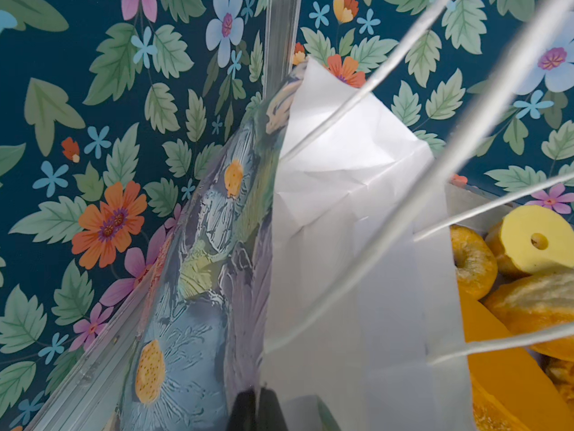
How far away from the viewer does the surface at <74, 346> sit?
a) 0.545 m b) 0.885 m c) 0.336 m
Answer: c)
Who's closer to the camera, the surface at <160, 117> or the surface at <554, 141>?
a) the surface at <554, 141> b) the surface at <160, 117>
Answer: b)
What's the distance between the surface at <515, 16> and the surface at <554, 141>?
a) 0.175 m b) 0.114 m c) 0.048 m d) 0.074 m
Answer: a)
how far between the surface at <74, 346> and the surface at <160, 117>
a) 0.519 m b) 0.276 m
Answer: b)
